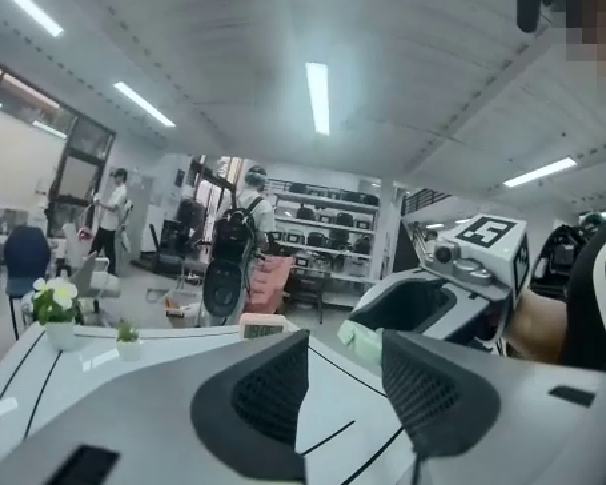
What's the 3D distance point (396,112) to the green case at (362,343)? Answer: about 2.85 meters
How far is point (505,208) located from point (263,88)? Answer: about 5.72 meters
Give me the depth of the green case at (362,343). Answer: about 0.13 meters
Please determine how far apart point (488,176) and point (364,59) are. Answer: about 3.20 meters
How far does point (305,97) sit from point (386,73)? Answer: about 1.09 meters
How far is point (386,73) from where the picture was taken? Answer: about 1.55 meters
